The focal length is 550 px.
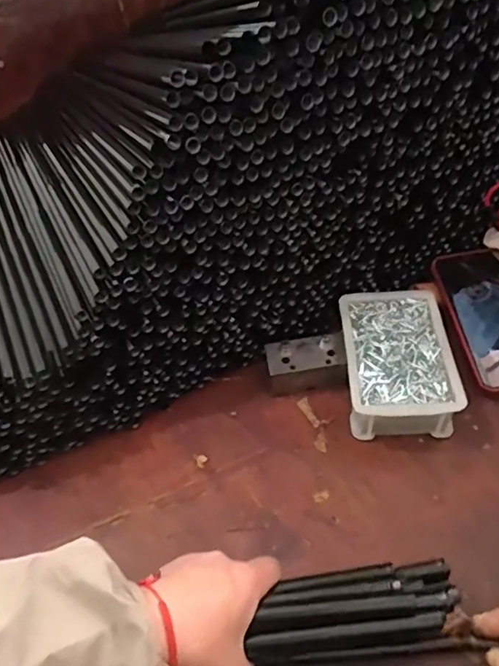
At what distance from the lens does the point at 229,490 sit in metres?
0.487

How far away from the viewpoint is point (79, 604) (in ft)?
0.975

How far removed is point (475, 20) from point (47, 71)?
24.75 inches

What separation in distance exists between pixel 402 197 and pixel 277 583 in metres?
0.375

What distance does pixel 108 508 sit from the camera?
0.483m

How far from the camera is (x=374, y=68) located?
0.450 metres

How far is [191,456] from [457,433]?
24.7 cm

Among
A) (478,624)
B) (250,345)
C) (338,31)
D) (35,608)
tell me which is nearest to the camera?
(35,608)

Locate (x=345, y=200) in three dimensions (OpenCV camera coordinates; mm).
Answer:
(89, -123, 512)

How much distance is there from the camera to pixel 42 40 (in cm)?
79.5

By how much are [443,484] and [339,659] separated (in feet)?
0.555

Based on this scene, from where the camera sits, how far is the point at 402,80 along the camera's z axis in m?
0.467

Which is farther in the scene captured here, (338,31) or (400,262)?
(400,262)

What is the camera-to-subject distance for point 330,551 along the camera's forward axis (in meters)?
0.443

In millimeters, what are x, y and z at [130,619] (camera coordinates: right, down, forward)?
(-64, 152, 290)

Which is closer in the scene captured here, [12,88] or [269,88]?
[269,88]

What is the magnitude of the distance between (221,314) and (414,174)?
0.764 ft

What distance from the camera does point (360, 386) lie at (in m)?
0.490

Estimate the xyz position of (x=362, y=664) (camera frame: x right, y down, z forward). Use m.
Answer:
(0.079, 0.233, 0.383)

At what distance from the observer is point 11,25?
0.756 meters

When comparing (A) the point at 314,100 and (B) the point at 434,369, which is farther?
(B) the point at 434,369

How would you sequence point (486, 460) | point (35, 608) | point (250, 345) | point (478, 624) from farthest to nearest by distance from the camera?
point (250, 345)
point (486, 460)
point (478, 624)
point (35, 608)

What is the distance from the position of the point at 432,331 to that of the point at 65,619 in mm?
392
